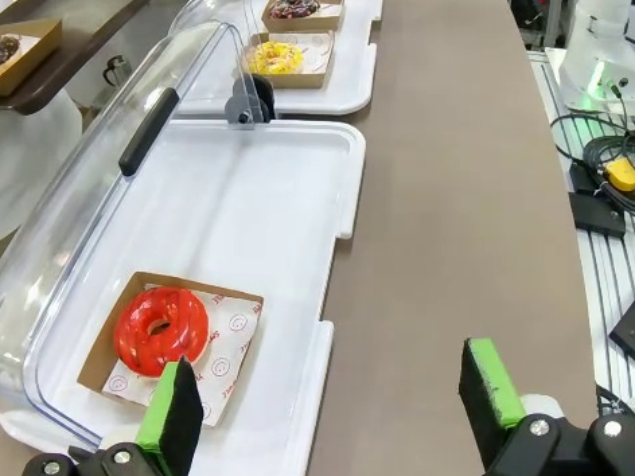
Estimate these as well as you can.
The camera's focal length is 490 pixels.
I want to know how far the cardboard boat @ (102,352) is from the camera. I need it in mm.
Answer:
It's about 425mm away.
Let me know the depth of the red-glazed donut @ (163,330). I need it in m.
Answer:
It's about 0.43m away.
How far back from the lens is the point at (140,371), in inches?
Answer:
The camera is 16in from the point at (140,371).
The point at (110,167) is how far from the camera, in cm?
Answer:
Approximately 33cm.
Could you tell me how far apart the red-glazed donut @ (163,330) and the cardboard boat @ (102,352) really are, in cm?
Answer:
~7cm
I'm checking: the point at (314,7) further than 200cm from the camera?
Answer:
No
